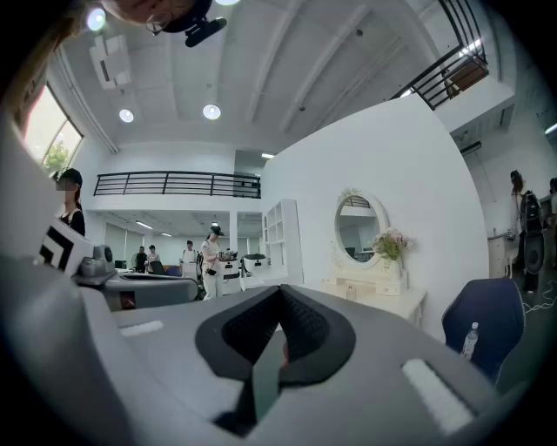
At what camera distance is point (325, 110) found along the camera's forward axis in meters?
3.605

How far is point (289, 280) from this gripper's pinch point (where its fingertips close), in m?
1.785

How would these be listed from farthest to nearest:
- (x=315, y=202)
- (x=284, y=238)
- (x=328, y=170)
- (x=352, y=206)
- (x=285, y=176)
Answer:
1. (x=285, y=176)
2. (x=284, y=238)
3. (x=315, y=202)
4. (x=328, y=170)
5. (x=352, y=206)

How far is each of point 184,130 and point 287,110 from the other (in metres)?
3.792

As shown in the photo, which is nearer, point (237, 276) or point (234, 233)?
point (237, 276)

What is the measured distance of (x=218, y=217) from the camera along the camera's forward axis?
4093 millimetres

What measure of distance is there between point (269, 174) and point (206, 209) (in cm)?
210.8

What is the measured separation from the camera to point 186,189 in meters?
3.564

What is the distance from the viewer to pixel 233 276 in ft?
8.965

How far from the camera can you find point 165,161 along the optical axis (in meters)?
3.500

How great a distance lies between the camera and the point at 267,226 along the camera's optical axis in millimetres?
2541

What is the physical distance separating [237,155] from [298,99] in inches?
114.45

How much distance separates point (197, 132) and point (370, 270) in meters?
5.867

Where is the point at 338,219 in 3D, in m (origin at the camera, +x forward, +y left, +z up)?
(1.199, -0.568, 0.015)

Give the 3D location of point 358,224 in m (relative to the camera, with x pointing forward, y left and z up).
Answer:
(1.012, -0.661, -0.024)

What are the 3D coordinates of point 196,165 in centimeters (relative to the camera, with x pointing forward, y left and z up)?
(385.4, 288.0, 190.9)

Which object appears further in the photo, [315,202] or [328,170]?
[315,202]

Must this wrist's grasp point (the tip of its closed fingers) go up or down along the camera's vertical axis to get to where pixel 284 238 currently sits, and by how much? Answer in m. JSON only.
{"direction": "down", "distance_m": 0.185}

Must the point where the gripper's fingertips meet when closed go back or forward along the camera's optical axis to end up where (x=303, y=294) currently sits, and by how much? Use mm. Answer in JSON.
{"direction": "back", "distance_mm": 22}

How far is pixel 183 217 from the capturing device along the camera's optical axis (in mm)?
3840

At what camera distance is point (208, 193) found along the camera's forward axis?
378.8cm

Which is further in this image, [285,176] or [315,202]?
[285,176]

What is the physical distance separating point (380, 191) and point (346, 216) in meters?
0.388

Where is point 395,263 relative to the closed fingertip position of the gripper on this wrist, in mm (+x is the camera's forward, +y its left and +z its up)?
(515, -708, -202)

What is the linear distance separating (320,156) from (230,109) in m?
4.258

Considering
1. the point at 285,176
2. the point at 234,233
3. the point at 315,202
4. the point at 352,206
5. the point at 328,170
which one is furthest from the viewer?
the point at 234,233

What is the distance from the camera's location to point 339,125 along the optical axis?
3.764ft
